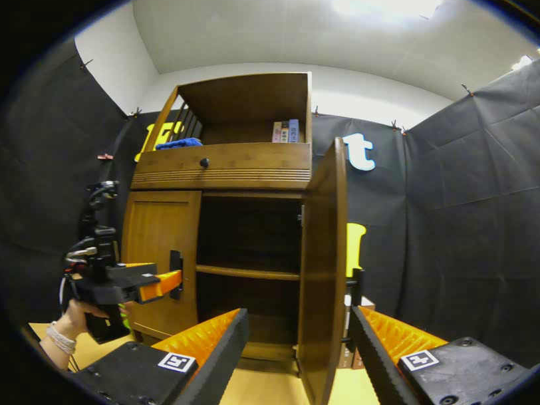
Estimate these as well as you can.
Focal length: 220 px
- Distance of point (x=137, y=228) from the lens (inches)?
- 22.5 in
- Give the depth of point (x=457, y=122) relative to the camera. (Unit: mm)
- 686 mm
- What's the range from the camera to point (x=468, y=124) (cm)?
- 60.7 cm
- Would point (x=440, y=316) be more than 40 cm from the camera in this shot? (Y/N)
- Y
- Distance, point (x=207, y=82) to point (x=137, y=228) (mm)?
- 740 mm
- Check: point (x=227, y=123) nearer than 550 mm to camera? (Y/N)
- N
